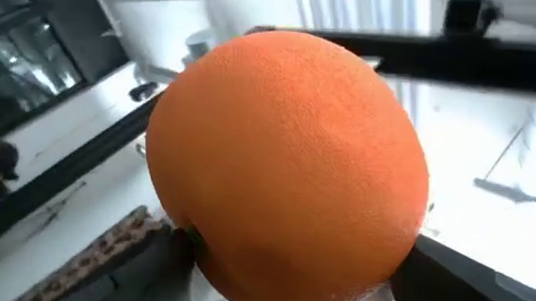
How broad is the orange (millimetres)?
60 mm
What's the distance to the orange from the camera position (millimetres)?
84 mm
